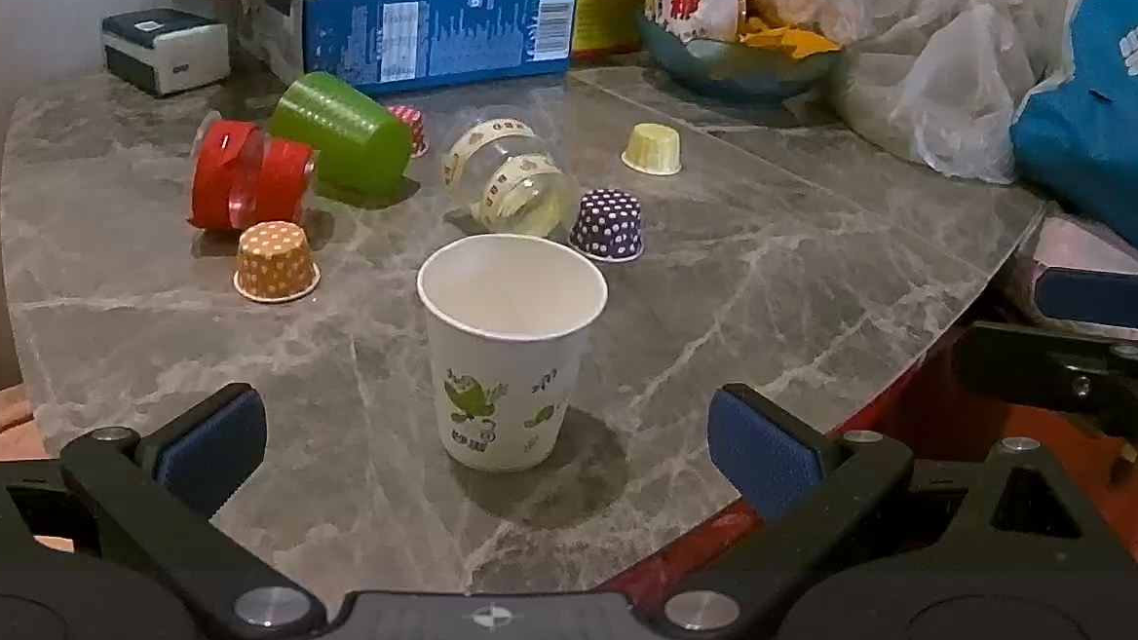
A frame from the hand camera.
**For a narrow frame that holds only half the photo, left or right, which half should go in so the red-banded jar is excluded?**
right

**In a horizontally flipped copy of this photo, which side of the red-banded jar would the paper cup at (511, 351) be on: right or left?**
left

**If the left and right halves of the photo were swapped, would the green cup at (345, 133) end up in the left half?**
no

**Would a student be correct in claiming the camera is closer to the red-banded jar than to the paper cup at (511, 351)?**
no

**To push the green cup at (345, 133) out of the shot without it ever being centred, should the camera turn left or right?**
right

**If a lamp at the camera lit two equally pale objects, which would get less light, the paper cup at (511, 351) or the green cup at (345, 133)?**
the green cup

